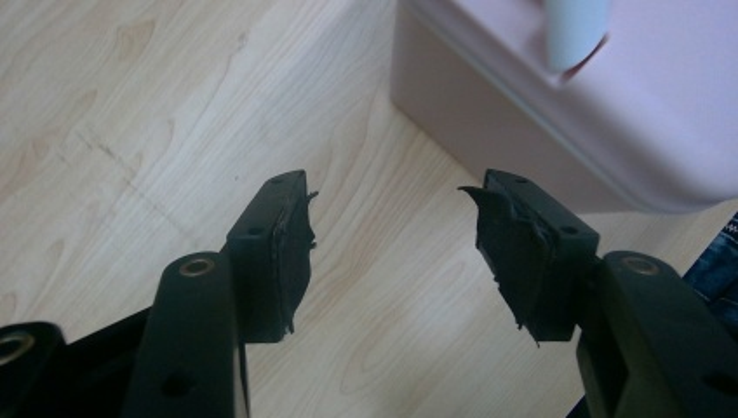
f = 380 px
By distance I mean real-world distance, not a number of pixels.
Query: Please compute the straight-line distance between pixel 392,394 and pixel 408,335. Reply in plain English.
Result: Close to 4.3 cm.
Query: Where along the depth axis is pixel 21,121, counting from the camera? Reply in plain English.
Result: Depth: 27.5 cm.
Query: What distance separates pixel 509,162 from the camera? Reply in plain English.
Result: 20.4 cm.
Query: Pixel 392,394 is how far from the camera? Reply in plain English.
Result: It's 26.5 cm away.
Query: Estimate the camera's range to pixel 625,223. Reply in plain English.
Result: Pixel 625,223 sits about 27.2 cm away.
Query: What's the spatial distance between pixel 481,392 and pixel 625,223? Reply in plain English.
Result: Best guess: 16.0 cm.
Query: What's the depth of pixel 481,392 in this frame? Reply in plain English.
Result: Looks like 26.5 cm.
